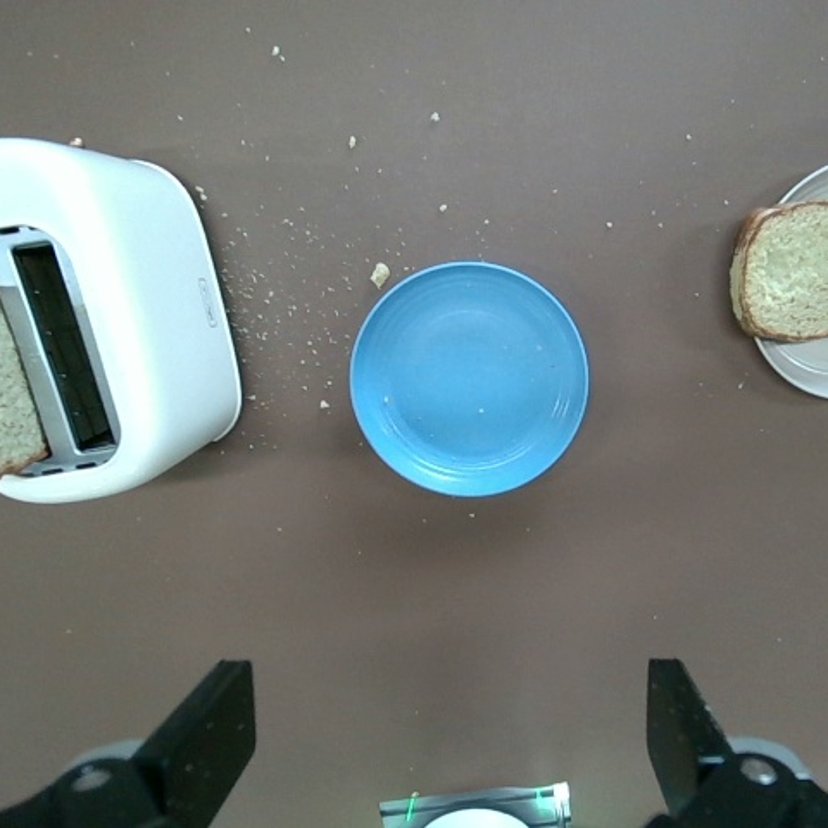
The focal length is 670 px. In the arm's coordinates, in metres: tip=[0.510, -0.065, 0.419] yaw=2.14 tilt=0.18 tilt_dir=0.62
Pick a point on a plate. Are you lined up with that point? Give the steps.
Plate: pixel (468, 354)
Going straight down, the gripper lands at: (478, 361)
Gap right in the image ≈ -0.009 m
Gap up in the image ≈ 0.007 m
Image right, in the arm's axes = (cos(yaw), sin(yaw)) = (cos(2.14), sin(2.14)) = (-0.539, 0.842)
Image up, in the arm's axes = (-sin(yaw), cos(yaw)) = (-0.842, -0.539)
Move = gap right × image right + gap up × image up = -0.009 × (-0.539, 0.842) + 0.007 × (-0.842, -0.539) = (-0.001, -0.011) m
New position = tip + move = (0.510, -0.065) + (-0.001, -0.011) = (0.509, -0.076) m
Distance to move = √((-0.001)² + (-0.011)²) = 0.011 m
Lined up (within 0.02 m)? 0.011 < 0.02, so yes
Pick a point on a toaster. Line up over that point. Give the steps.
Toaster: pixel (88, 245)
Going straight down, the gripper lands at: (478, 361)
Gap right in the image ≈ -0.226 m
Gap up in the image ≈ 0.103 m
Image right, in the arm's axes = (cos(yaw), sin(yaw)) = (cos(2.14), sin(2.14)) = (-0.539, 0.842)
Image up, in the arm's axes = (-sin(yaw), cos(yaw)) = (-0.842, -0.539)
Move = gap right × image right + gap up × image up = -0.226 × (-0.539, 0.842) + 0.103 × (-0.842, -0.539) = (0.035, -0.246) m
New position = tip + move = (0.510, -0.065) + (0.035, -0.246) = (0.545, -0.311) m
Distance to move = √(0.035² + (-0.246)²) = 0.248 m
Lined up before moving (within 0.02 m)? 0.248 ≥ 0.02, so no
